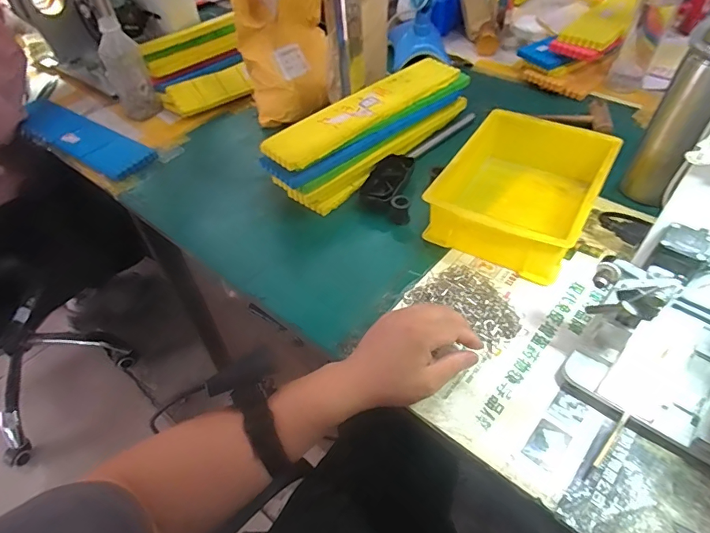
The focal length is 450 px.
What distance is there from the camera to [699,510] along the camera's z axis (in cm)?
36.7

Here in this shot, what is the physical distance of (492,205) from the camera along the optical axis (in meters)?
0.648

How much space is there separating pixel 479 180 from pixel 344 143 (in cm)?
20.6

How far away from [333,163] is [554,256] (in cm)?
30.9

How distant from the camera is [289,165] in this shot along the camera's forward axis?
0.591 m

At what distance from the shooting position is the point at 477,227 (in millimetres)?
544

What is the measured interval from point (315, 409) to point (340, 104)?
460 mm

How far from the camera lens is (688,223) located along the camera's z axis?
44.7 centimetres

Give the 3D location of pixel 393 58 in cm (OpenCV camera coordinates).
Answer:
(8.0, -42.6, 96.2)

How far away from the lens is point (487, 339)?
48.8 cm

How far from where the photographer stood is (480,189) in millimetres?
665

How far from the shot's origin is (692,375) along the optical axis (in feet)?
1.397

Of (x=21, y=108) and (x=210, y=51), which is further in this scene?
(x=210, y=51)

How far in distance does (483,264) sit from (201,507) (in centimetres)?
41.2

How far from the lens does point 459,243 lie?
1.881 feet

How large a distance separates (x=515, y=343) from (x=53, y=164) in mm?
952

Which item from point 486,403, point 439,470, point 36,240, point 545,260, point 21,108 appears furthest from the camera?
point 36,240

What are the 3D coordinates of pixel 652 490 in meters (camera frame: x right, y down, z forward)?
(0.255, 0.192, 0.377)

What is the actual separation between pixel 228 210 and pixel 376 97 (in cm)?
27.4

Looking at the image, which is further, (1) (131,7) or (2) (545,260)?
(1) (131,7)

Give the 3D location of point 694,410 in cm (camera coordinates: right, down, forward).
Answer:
(30.6, 13.0, 40.2)

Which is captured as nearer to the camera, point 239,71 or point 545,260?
point 545,260

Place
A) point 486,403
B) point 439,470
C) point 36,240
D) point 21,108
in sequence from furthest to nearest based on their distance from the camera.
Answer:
point 36,240 > point 21,108 > point 439,470 > point 486,403
